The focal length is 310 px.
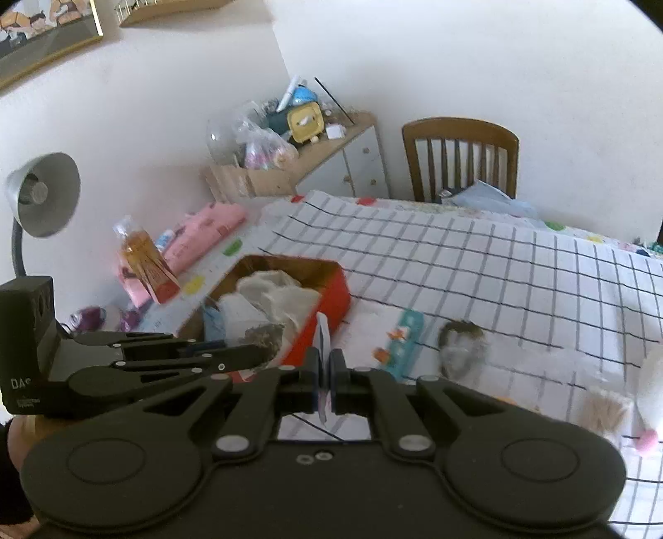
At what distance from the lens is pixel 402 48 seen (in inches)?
33.49

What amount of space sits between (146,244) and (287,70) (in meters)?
1.06

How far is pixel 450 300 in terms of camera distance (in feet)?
1.26

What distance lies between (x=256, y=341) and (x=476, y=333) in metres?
0.25

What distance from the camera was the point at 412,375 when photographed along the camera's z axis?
0.32m

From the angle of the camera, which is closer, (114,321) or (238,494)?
(238,494)

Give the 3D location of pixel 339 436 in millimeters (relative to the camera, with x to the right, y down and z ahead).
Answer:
(14, 159, 292)

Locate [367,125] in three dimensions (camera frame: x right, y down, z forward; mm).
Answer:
(162, -608, 1073)

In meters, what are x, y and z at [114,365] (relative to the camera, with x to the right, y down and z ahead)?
(-0.132, 0.052, 0.155)

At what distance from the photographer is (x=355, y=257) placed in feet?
1.66

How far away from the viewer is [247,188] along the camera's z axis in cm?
81.5

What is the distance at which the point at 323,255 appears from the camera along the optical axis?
0.53m

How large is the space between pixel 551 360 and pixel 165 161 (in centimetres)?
101.2

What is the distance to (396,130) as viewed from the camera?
1.11m

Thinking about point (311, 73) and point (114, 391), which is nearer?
point (114, 391)

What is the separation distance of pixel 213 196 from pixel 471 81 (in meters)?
0.99

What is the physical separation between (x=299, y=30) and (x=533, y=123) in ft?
3.20

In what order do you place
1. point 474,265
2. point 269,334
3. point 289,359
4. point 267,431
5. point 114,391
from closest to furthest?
point 267,431
point 114,391
point 269,334
point 289,359
point 474,265

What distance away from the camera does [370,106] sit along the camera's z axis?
1088mm

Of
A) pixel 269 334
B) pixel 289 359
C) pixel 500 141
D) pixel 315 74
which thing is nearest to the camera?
pixel 269 334

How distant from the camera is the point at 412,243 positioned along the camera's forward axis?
495 millimetres

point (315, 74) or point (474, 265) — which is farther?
point (315, 74)

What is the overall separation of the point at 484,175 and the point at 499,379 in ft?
2.99
